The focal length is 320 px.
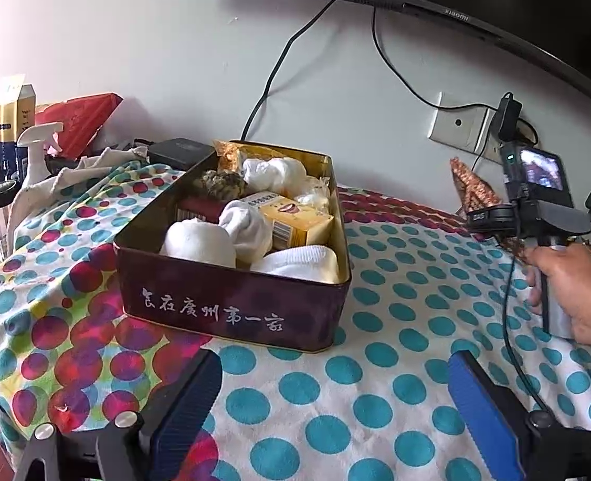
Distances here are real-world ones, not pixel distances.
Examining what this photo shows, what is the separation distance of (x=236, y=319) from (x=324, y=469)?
0.102 m

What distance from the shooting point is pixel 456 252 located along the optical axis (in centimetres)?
38.3

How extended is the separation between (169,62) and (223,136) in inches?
7.57

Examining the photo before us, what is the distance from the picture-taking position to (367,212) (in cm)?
45.1

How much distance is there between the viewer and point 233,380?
173mm

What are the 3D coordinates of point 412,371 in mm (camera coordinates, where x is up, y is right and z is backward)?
(-89, 78, -197)

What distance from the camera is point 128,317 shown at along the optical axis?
0.656ft

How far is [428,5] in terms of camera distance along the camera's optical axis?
1.035 feet

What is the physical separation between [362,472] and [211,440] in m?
0.078

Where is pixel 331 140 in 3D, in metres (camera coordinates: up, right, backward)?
(0.169, 0.059, -0.525)

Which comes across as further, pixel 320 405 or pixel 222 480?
pixel 320 405

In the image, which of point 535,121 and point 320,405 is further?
point 535,121

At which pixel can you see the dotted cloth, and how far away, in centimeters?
[391,423], 15.8 centimeters

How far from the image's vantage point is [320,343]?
201 millimetres

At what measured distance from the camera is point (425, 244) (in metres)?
0.386

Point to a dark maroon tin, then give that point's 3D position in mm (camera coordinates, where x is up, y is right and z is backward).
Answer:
(233, 303), at (-36, -37, -187)

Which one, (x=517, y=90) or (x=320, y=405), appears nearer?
(x=320, y=405)

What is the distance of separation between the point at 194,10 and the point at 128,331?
55.6cm

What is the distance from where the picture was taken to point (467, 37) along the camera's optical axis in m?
0.394

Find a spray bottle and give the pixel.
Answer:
(37,150)
